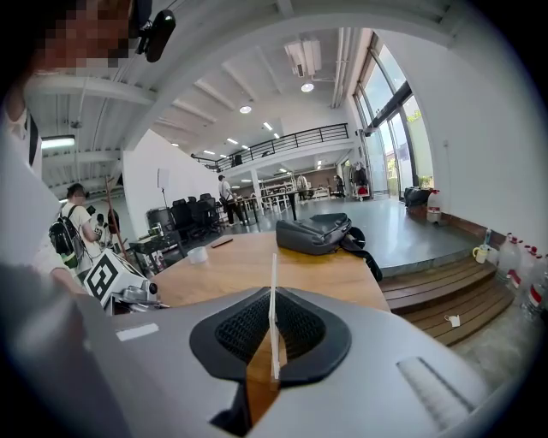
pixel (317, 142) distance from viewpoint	5.02 m
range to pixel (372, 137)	3.19 m
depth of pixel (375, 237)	1.45 m
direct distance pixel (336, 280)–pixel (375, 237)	1.59 m
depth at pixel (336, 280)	0.34 m
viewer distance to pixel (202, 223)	2.91 m
